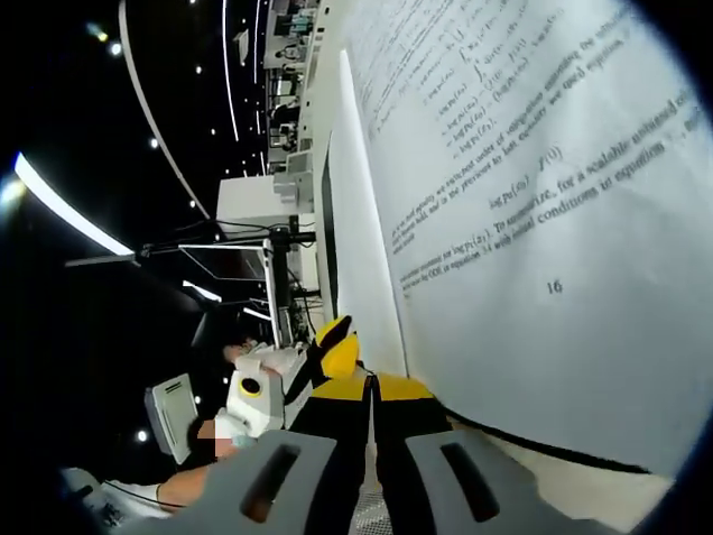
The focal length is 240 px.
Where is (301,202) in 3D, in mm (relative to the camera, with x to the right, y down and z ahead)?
(-981, -1147, 3987)

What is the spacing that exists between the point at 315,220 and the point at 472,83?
1.970 feet

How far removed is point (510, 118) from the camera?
32 mm

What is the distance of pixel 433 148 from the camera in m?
0.06

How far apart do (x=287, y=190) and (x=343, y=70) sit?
3.81 meters

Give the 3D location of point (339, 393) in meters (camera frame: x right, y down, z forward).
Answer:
(-0.008, 0.052, 0.089)

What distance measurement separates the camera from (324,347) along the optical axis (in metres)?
0.24

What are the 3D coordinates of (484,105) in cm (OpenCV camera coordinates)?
(2.8, -3.6, 3.8)

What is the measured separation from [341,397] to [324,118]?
46.7cm

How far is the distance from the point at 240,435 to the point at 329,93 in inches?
20.47

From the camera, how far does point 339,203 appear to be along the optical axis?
9.67 inches

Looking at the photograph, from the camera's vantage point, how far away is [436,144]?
0.06 m

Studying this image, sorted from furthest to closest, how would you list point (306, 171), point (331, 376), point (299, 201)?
point (299, 201) → point (306, 171) → point (331, 376)

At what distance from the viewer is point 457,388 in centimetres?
6.6

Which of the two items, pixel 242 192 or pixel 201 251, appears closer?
pixel 201 251

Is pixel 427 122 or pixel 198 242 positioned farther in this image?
pixel 198 242

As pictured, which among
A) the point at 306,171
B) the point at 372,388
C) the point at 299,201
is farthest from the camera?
the point at 299,201

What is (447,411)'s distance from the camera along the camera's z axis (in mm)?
74

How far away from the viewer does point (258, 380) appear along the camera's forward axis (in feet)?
0.77

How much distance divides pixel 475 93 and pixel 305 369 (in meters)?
0.27

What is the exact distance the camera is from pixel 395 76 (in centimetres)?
7.6

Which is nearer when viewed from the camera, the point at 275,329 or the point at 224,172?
the point at 275,329

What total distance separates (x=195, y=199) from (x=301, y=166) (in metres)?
1.99
